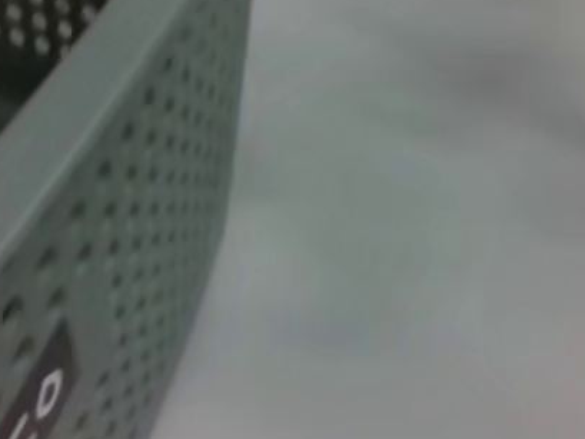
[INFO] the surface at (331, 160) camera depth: 343 mm
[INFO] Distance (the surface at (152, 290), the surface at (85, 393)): 36 mm
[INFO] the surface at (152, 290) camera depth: 195 mm
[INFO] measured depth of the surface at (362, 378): 277 mm
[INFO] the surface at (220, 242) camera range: 289 mm
